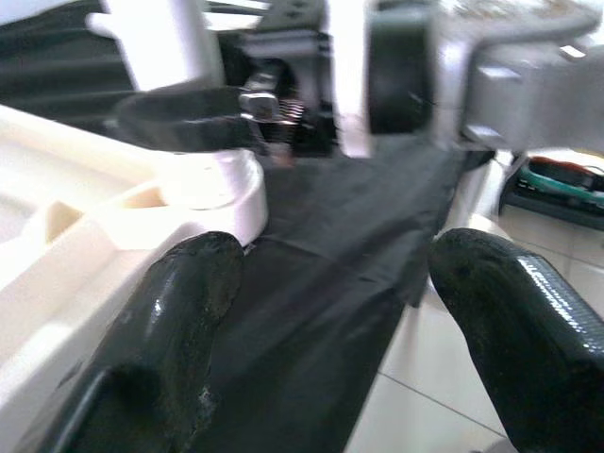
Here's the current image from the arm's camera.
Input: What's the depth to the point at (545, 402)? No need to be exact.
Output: Its depth is about 6 cm.
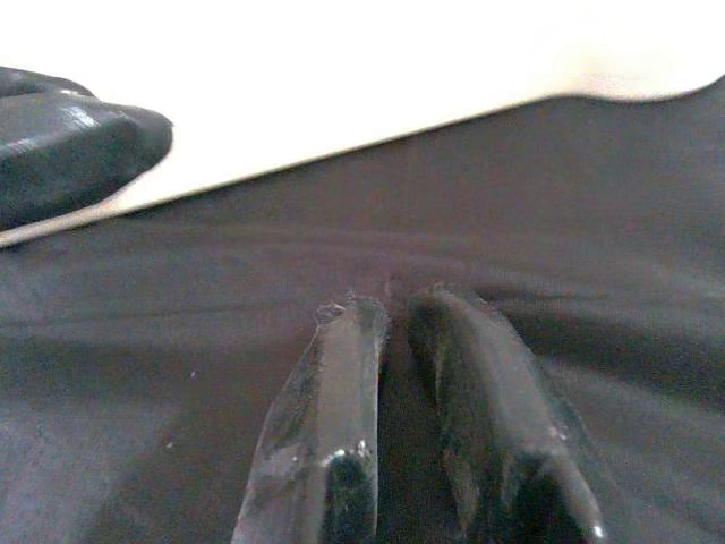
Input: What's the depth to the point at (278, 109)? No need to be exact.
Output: Its depth is about 13 cm.
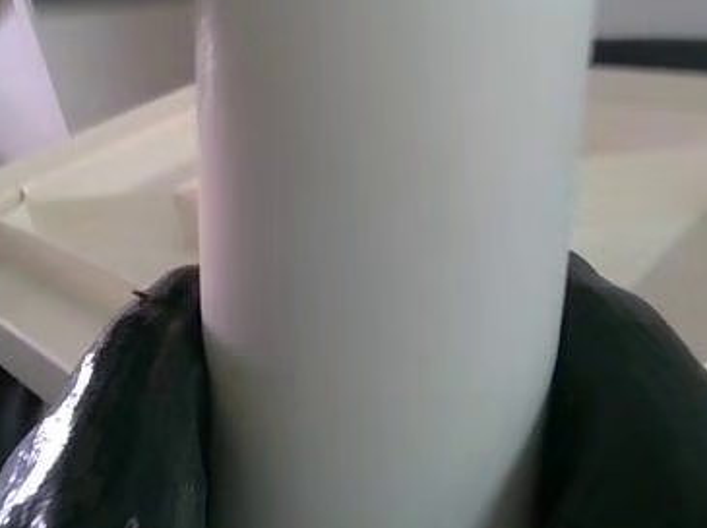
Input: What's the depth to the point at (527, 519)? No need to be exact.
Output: Its depth is about 8 cm.
